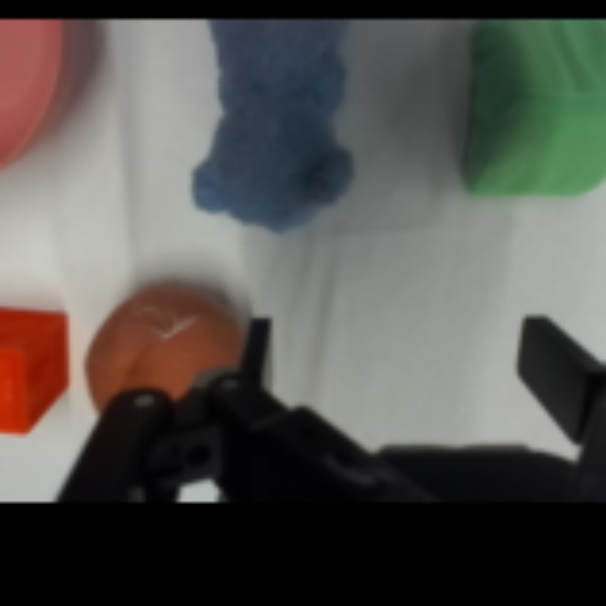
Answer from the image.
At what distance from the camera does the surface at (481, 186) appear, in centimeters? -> The depth is 24.9 centimeters.
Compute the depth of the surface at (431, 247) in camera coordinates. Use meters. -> Its depth is about 0.282 meters.
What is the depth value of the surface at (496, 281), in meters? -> About 0.287 meters.
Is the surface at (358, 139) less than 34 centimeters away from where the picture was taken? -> yes
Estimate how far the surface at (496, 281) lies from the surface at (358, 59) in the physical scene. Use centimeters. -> Approximately 15.7 centimeters.
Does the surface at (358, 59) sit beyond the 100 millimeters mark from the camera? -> yes
